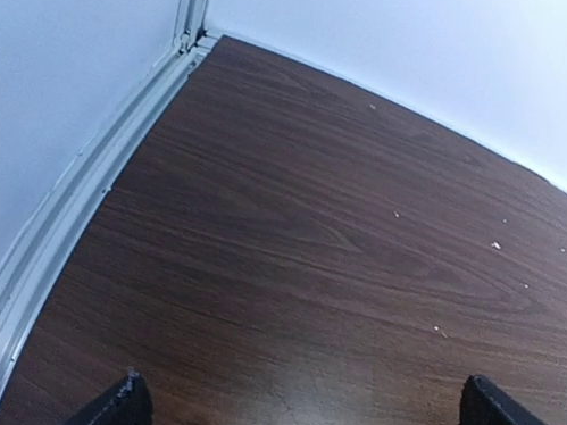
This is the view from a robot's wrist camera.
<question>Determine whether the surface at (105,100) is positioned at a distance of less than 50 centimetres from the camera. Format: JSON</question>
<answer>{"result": true}</answer>
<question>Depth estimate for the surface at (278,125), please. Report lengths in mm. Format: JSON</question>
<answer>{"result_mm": 367}</answer>
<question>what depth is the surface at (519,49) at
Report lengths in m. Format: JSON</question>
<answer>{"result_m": 0.388}</answer>
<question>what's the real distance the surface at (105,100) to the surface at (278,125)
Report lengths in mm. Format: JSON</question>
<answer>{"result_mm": 167}</answer>
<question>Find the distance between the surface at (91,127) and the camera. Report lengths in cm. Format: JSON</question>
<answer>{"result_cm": 29.7}</answer>
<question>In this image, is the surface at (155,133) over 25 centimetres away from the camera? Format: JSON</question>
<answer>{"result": true}</answer>
